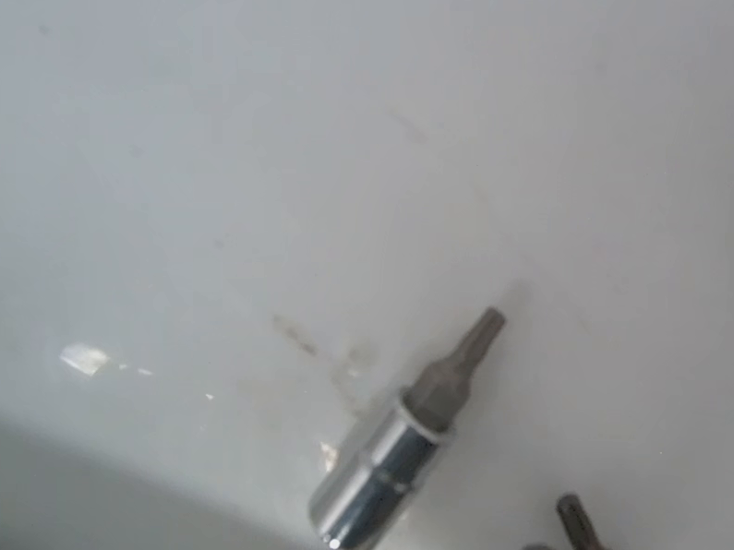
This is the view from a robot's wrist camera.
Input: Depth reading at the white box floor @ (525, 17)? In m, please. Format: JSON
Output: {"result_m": 0.079}
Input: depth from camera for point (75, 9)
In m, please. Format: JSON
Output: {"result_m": 0.095}
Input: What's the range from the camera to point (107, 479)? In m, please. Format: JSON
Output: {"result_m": 0.114}
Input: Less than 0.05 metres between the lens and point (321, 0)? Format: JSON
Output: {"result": false}
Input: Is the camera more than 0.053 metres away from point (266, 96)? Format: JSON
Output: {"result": true}
